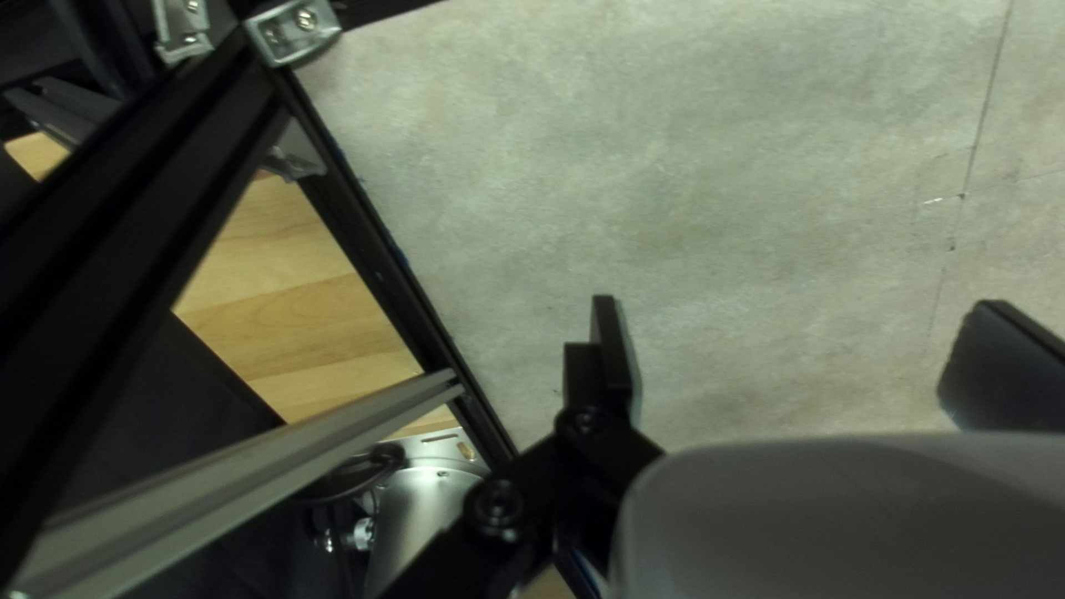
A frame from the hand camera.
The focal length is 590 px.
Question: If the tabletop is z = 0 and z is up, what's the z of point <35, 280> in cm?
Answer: 16.3 cm

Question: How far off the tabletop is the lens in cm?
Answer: 26.5 cm

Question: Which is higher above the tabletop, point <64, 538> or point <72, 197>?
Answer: point <64, 538>

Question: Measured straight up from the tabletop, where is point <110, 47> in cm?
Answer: 2.1 cm

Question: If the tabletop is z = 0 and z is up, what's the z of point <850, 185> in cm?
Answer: 0.0 cm

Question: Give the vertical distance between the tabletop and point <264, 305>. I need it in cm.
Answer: 0.0 cm

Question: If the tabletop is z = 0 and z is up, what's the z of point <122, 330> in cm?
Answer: 15.8 cm

